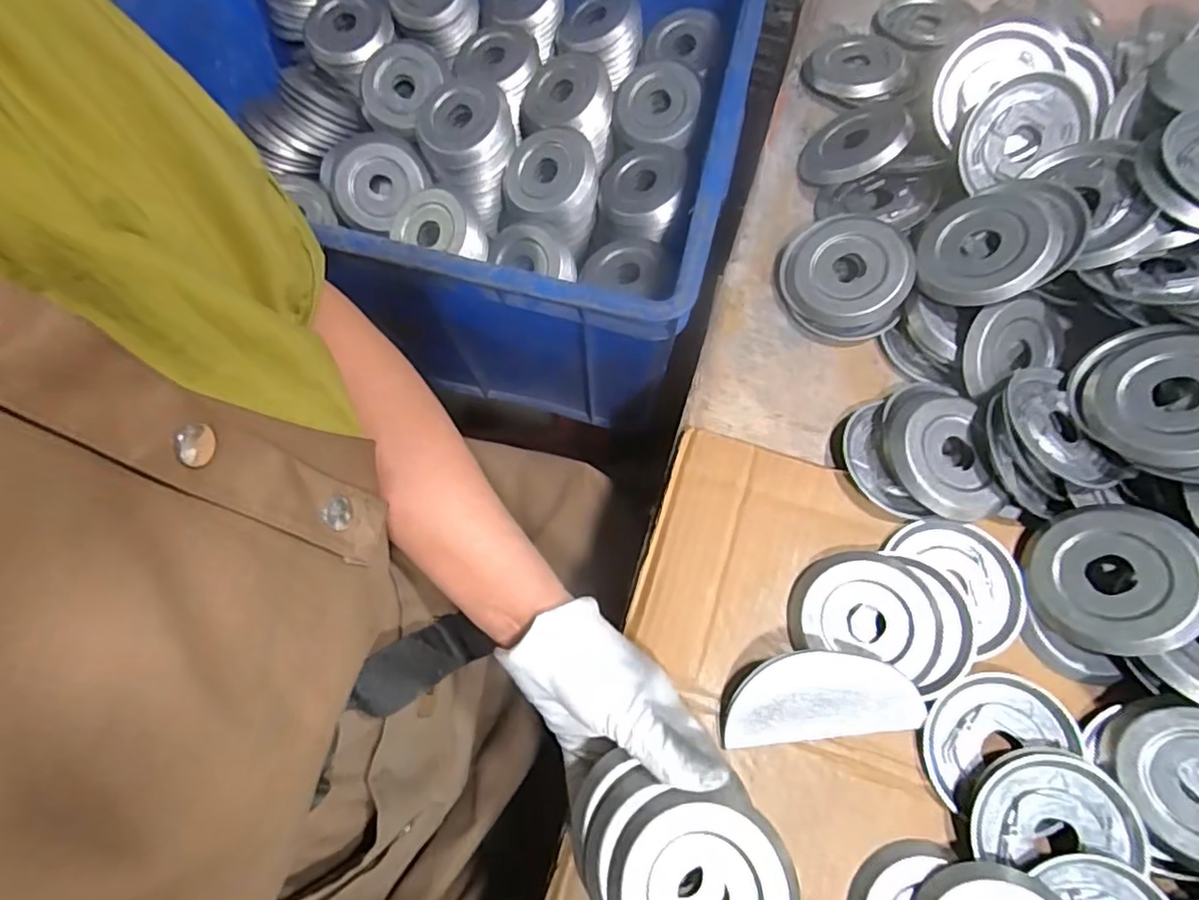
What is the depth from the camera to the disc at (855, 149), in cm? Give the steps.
Edges: (797, 172), (912, 119)
Actual span across the line of sight ~ 10.1 cm
Apparent span = sqrt((912 - 797)**2 + (172 - 119)**2) = 127 px
Focal length ~ 600 px
Distance = focal length * actual span / apparent span = 600 * 10.1 / 127 = 47.7 cm
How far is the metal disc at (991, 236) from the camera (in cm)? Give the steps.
Edges: (915, 284), (1089, 210)
Actual span across the line of sight ~ 12.8 cm
Apparent span = sqrt((1089 - 915)**2 + (284 - 210)**2) = 189 px
Distance = focal length * actual span / apparent span = 600 * 12.8 / 189 = 40.6 cm
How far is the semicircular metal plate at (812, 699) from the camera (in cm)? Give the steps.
Edges: (721, 716), (922, 695)
Actual span across the line of sight ~ 11.8 cm
Apparent span = sqrt((922 - 721)**2 + (716 - 695)**2) = 202 px
Distance = focal length * actual span / apparent span = 600 * 11.8 / 202 = 35.0 cm
